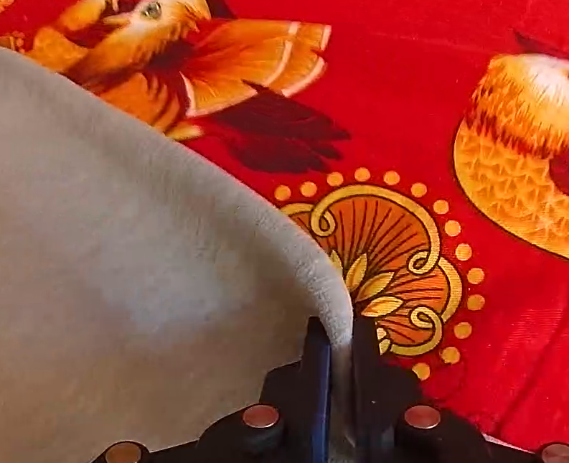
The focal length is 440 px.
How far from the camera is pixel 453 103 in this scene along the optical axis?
15.1cm

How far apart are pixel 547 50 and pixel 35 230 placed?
9.02 inches

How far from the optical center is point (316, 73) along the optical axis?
6.66 inches

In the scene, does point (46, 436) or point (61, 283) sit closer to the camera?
point (46, 436)

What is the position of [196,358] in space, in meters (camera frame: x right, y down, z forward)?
(-0.028, 0.039, 0.130)

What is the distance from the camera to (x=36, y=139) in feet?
0.601

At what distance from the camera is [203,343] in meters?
0.131

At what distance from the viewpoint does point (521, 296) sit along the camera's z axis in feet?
0.389

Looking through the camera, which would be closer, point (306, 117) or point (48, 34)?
point (306, 117)

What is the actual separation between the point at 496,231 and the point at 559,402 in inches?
2.28

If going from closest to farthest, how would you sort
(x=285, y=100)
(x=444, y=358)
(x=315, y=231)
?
1. (x=444, y=358)
2. (x=315, y=231)
3. (x=285, y=100)

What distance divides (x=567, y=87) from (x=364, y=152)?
88mm

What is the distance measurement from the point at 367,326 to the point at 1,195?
6.74 inches

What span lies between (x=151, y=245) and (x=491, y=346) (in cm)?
11.4

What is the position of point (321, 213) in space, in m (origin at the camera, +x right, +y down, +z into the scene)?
(0.012, -0.006, 0.144)

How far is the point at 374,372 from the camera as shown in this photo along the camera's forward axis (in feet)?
0.314

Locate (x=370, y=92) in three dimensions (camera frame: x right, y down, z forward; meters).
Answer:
(0.032, -0.053, 0.160)

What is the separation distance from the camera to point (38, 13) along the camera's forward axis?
0.835 feet

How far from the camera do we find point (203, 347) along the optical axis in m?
0.131

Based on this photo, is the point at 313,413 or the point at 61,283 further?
the point at 61,283

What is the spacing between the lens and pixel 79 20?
23.3 cm

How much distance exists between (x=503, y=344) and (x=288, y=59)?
137mm

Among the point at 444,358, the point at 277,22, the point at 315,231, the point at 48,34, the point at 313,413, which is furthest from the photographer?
the point at 48,34
